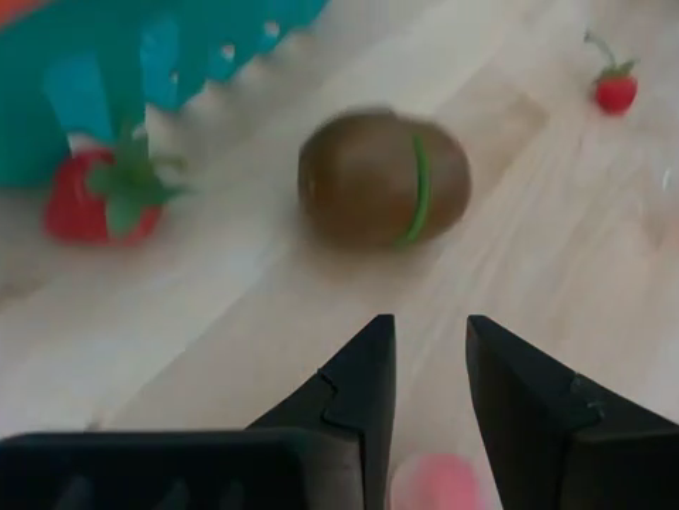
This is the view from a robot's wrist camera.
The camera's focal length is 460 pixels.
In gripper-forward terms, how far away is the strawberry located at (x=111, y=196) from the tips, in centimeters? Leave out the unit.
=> 3.9
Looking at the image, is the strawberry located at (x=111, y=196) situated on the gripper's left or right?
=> left
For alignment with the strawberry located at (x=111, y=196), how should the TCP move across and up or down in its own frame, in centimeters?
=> left: 9.5, then up: 2.6
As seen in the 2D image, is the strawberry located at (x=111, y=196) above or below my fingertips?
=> above
